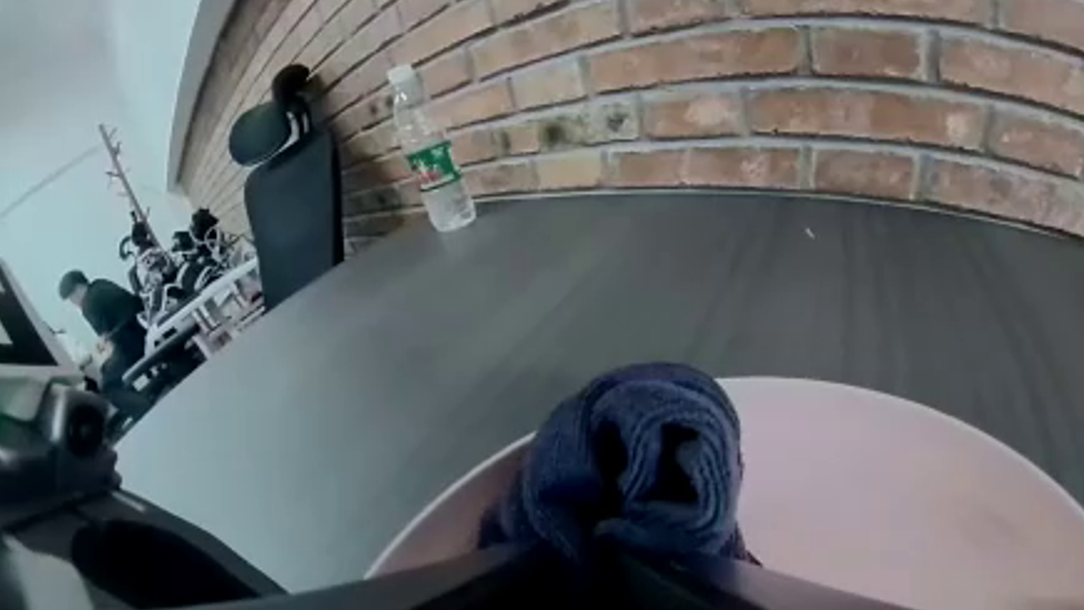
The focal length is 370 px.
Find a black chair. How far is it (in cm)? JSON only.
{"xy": [290, 178], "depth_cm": 63.4}
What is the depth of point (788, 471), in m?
0.116
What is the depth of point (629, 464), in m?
0.101
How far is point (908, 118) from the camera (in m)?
0.258
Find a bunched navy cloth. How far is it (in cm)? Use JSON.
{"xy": [641, 441], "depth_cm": 10.1}
